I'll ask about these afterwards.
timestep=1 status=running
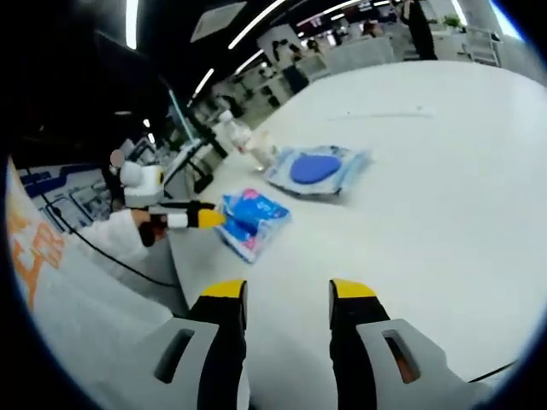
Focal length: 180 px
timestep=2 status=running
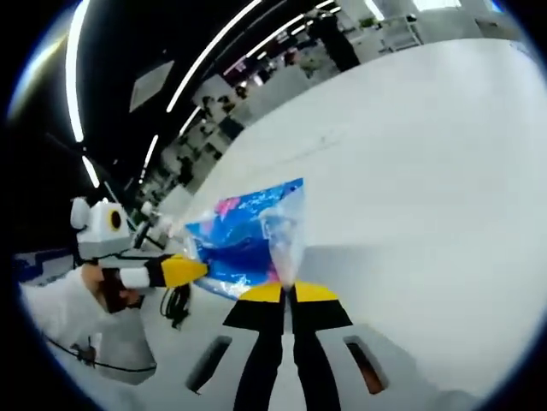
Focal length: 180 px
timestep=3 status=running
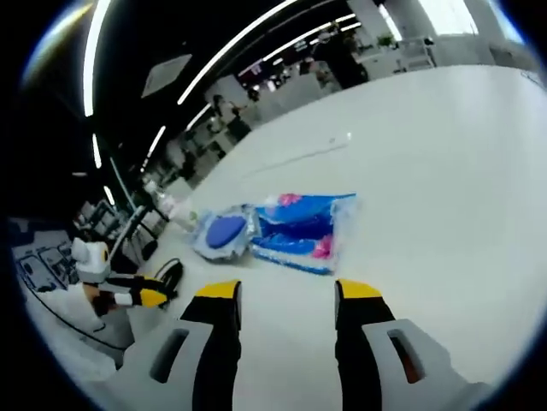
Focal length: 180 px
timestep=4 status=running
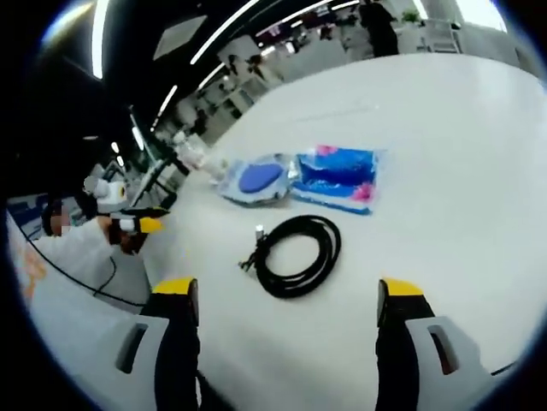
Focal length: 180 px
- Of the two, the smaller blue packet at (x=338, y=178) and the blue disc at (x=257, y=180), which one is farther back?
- the blue disc
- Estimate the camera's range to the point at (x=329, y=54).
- approximately 75.7cm
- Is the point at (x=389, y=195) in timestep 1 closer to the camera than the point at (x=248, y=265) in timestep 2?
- no
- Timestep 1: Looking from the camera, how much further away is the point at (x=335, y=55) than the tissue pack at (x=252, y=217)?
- approximately 52.7cm
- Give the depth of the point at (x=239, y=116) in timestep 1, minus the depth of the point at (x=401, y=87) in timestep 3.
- 391.3cm
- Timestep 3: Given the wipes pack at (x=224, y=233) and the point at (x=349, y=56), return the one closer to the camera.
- the wipes pack at (x=224, y=233)
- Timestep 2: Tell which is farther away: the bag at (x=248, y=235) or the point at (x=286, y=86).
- the point at (x=286, y=86)
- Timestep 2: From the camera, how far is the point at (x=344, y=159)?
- approximately 27.0cm
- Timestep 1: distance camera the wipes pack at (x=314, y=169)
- approximately 31.6cm
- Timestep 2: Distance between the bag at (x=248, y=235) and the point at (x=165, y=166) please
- approximately 524.4cm
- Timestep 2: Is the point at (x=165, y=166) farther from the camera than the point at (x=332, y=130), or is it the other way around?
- the point at (x=165, y=166)
